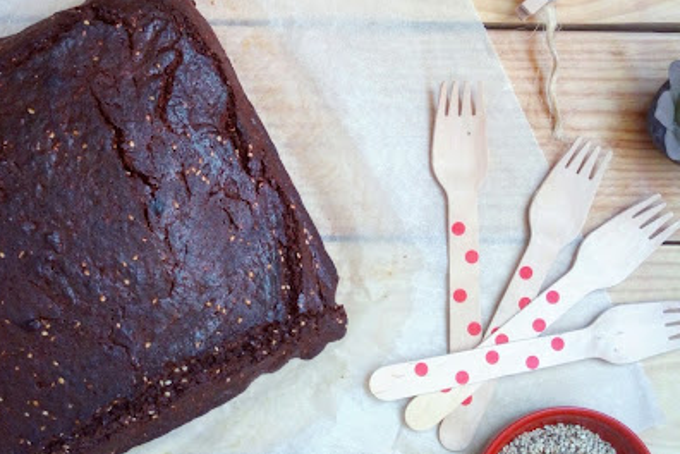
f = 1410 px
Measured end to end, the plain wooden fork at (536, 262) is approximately 0.169 metres.
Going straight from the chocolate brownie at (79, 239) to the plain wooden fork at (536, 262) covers 0.233 metres.
